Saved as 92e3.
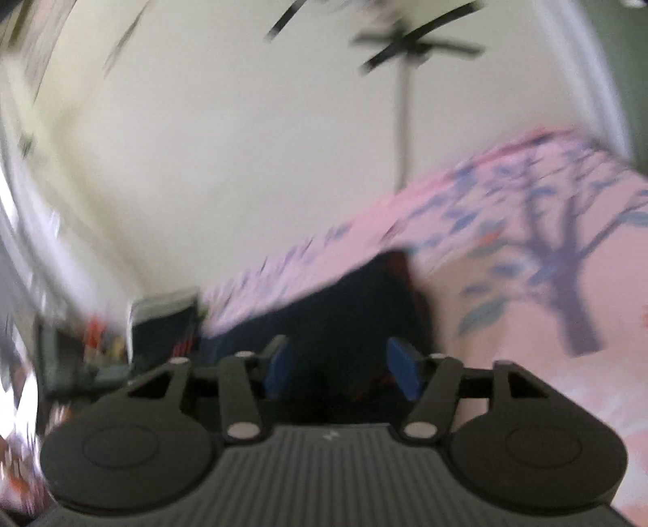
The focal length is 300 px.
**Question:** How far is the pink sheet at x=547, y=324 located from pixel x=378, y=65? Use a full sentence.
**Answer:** The straight-line distance between the pink sheet at x=547, y=324 and pixel x=378, y=65 is 462 mm.

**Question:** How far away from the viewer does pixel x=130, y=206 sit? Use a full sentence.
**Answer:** By my estimate, pixel x=130, y=206 is 731 mm from the camera.

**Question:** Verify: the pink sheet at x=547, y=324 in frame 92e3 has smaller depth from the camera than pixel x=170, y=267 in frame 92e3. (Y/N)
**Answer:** Y.

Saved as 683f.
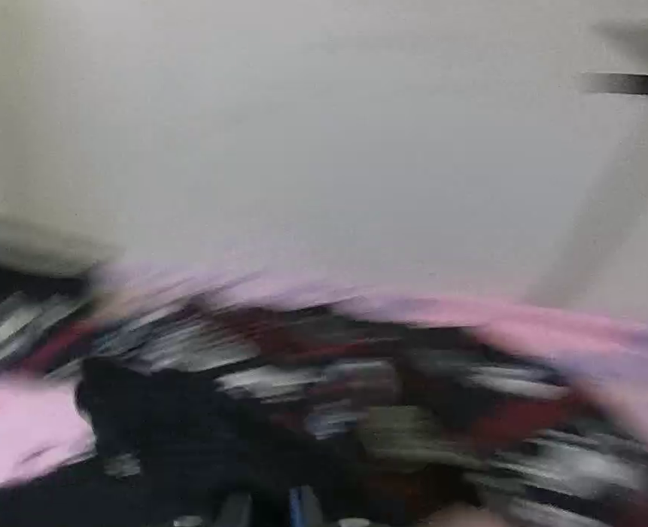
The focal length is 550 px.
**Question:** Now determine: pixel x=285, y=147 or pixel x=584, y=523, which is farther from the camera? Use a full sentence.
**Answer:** Ranking pixel x=285, y=147 and pixel x=584, y=523 by depth, the farther comes out as pixel x=285, y=147.

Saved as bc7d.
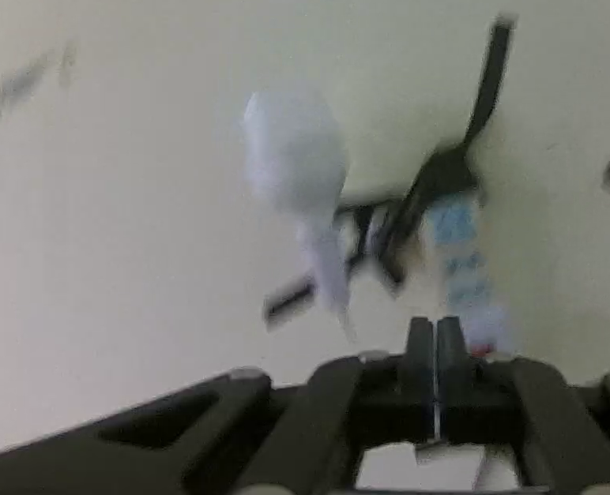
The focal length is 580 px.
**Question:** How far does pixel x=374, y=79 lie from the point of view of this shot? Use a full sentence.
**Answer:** Looking through the camera, pixel x=374, y=79 is about 487 mm away.

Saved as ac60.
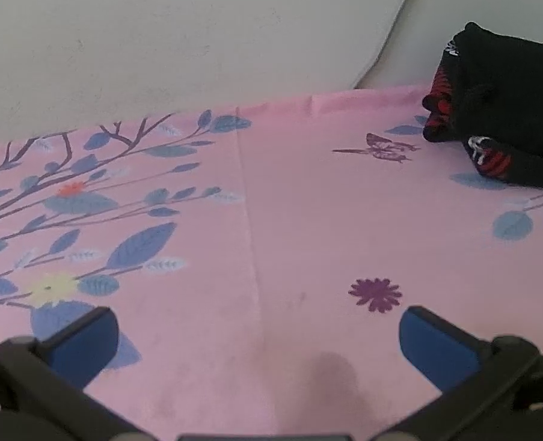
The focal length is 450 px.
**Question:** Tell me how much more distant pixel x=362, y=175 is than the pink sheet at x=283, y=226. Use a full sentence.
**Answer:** From the viewpoint, pixel x=362, y=175 is farther than the pink sheet at x=283, y=226 by approximately 62 mm.

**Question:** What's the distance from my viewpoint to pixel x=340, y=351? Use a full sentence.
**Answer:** Relative to the camera, pixel x=340, y=351 sits at a depth of 186 mm.

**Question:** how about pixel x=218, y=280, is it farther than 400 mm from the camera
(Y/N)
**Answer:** N.

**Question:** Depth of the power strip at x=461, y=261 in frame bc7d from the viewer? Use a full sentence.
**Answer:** The power strip at x=461, y=261 in frame bc7d is at a depth of 441 mm.

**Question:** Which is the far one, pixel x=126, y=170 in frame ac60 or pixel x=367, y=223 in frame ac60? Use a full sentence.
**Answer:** Of pixel x=126, y=170 in frame ac60 and pixel x=367, y=223 in frame ac60, the more remote from the camera is pixel x=126, y=170 in frame ac60.

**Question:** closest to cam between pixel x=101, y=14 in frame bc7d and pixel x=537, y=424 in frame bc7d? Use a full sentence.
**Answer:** Depth-wise, of pixel x=101, y=14 in frame bc7d and pixel x=537, y=424 in frame bc7d, the nearer is pixel x=537, y=424 in frame bc7d.

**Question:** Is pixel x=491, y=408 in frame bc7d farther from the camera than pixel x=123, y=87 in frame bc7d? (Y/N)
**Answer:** N.

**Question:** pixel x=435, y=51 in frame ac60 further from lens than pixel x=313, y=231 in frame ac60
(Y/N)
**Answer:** Y.

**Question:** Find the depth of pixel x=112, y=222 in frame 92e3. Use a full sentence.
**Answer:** Pixel x=112, y=222 in frame 92e3 lies at roughly 789 mm from the camera.

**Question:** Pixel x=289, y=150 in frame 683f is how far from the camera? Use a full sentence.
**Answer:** From the lens, pixel x=289, y=150 in frame 683f is about 647 mm away.

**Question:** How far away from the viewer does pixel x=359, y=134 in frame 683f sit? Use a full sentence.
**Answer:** Looking through the camera, pixel x=359, y=134 in frame 683f is about 599 mm away.

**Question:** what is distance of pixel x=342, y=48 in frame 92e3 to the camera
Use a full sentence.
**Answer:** The z-distance from the camera to pixel x=342, y=48 in frame 92e3 is 416 mm.

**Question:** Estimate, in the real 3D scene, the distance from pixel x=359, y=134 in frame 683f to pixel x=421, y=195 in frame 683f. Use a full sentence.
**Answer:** distance from pixel x=359, y=134 in frame 683f to pixel x=421, y=195 in frame 683f is roughly 93 mm

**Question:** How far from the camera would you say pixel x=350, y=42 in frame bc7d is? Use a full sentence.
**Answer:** The range from the camera to pixel x=350, y=42 in frame bc7d is 490 mm.

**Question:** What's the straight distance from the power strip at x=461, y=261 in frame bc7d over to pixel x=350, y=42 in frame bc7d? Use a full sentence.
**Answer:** The estimated distance from pixel x=350, y=42 in frame bc7d to the power strip at x=461, y=261 in frame bc7d is 212 mm.

